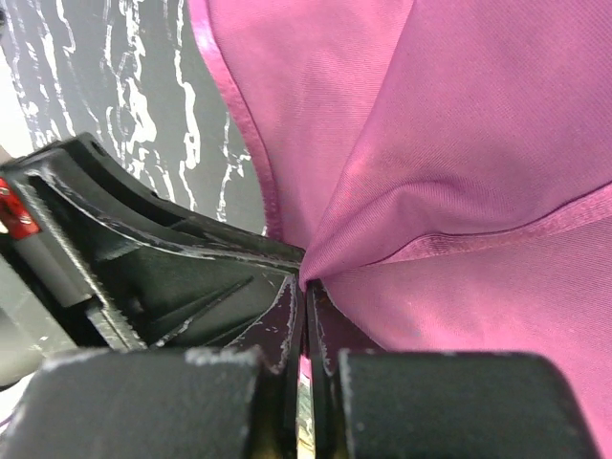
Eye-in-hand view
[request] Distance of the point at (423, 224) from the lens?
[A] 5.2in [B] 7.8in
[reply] A
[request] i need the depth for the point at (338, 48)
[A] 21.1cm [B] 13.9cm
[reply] B
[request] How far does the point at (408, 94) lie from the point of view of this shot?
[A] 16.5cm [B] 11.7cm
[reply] B
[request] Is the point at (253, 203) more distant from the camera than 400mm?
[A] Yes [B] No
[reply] B
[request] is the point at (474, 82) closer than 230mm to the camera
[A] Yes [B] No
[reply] A
